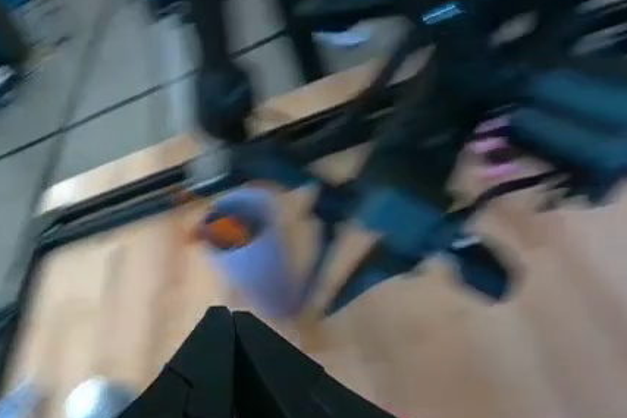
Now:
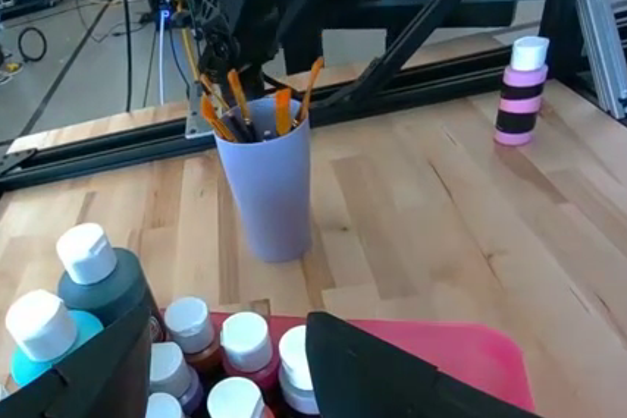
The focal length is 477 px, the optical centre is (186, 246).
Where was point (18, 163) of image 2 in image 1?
[52, 223]
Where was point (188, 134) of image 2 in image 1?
[193, 182]
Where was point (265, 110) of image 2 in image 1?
[234, 212]
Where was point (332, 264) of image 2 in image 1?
[320, 325]
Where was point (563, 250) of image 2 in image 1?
[527, 304]
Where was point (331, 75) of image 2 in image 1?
[325, 92]
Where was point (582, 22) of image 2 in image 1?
hidden
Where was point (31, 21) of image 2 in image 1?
out of view
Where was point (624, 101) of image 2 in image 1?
hidden
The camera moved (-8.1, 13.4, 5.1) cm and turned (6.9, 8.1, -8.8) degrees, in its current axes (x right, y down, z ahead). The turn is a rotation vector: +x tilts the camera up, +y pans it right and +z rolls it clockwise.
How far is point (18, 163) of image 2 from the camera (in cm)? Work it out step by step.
Match in image 1: (52, 223)
Lens distortion: small
With the camera's turn undone = (52, 223) rotated by (-6.9, -8.1, 8.8) degrees = (-23, 254)
Parallax in y = 254 − 163 = 91 px
Pixels from centre = 254 − 246 = 8 px
Depth = (focal length × move down − pixels from centre × move ahead) ÷ parallax = (477 × 13.4 − 8 × 5.1) ÷ 91 = (6391.8 − 40.8) ÷ 91 = 6351 ÷ 91 = 69.8 cm
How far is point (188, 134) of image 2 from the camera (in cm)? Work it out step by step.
Match in image 1: (193, 182)
Lens distortion: small
With the camera's turn undone = (193, 182) rotated by (-6.9, -8.1, 8.8) degrees = (131, 236)
Parallax in y = 236 − 134 = 102 px
Pixels from centre = 236 − 246 = -10 px
Depth = (focal length × move down − pixels from centre × move ahead) ÷ parallax = (477 × 13.4 − (-10) × 5.1) ÷ 102 = (6391.8 − (-51)) ÷ 102 = 6442.8 ÷ 102 = 63.2 cm
